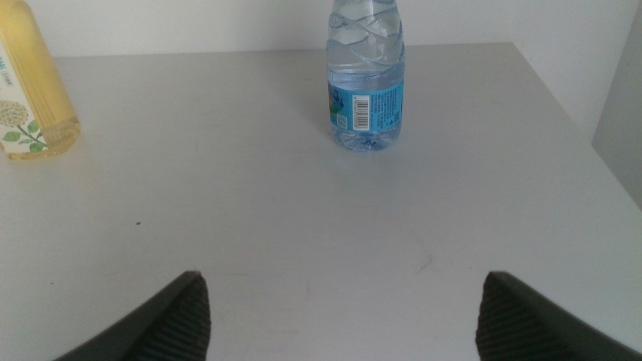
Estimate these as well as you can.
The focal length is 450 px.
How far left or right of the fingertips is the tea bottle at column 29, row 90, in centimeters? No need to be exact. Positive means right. -26
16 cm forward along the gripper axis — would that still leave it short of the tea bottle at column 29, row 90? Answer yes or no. yes
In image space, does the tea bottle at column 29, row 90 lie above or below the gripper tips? above
